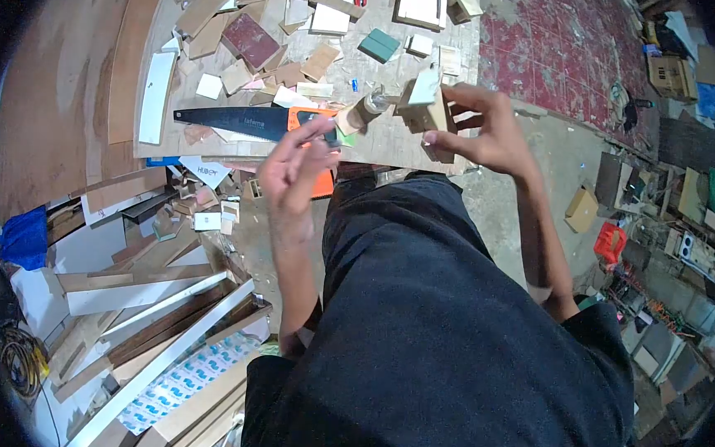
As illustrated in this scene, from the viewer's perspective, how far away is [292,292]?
309 millimetres

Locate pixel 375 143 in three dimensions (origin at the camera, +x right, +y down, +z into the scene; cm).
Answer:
(5.0, -22.2, 68.2)

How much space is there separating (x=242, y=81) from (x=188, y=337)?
1.370 meters

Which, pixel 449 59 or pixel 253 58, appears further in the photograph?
pixel 449 59

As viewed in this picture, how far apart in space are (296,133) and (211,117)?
555mm

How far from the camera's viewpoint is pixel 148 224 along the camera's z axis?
1.200 metres

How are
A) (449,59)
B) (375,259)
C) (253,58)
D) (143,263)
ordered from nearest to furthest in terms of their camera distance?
(375,259) < (253,58) < (449,59) < (143,263)

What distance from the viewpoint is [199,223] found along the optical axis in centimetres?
138.9

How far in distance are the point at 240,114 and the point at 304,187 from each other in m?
0.556

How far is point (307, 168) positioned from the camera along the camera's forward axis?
0.220 m

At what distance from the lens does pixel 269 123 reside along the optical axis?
633mm

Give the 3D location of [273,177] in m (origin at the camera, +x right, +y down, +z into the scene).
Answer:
(-0.089, -0.048, 0.255)

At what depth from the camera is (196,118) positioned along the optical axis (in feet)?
2.002

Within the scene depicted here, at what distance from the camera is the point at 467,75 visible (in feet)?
1.996

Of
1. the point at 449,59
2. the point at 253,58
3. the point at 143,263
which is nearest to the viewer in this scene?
the point at 253,58

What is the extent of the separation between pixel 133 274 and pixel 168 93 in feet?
3.235

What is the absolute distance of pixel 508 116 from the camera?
0.221m

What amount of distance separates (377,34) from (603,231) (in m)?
2.678

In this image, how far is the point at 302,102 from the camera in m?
0.608

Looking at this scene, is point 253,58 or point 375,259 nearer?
point 375,259

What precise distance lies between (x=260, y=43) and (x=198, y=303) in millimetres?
1514

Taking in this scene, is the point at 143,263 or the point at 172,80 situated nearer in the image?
the point at 172,80

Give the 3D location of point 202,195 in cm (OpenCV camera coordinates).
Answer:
(-98.3, -17.4, 139.2)
